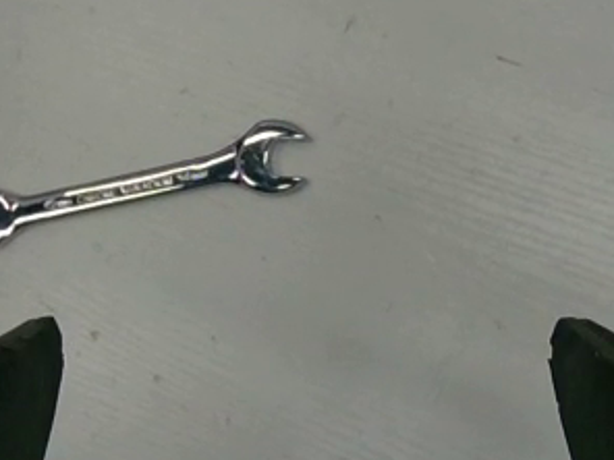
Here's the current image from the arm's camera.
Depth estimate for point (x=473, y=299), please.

29.8 centimetres

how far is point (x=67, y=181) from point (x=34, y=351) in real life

20.8 centimetres

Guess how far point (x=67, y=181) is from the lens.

33.5 centimetres

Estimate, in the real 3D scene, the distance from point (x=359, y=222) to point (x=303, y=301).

3.7 centimetres

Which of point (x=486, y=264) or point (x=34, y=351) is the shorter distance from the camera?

point (x=34, y=351)

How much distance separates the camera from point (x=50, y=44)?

34.2 centimetres

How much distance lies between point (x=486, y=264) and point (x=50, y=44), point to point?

20.1 centimetres

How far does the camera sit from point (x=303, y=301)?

31.0 centimetres

